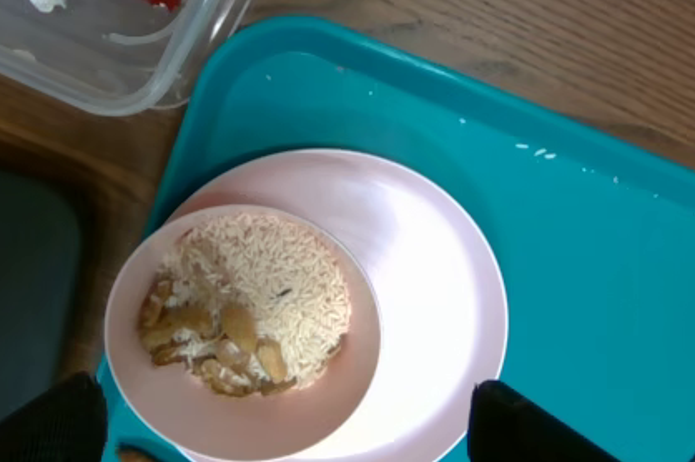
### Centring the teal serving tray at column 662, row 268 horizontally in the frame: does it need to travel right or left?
left

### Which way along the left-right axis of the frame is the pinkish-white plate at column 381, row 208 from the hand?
right

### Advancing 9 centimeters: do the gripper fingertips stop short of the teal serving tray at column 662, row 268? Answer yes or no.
yes

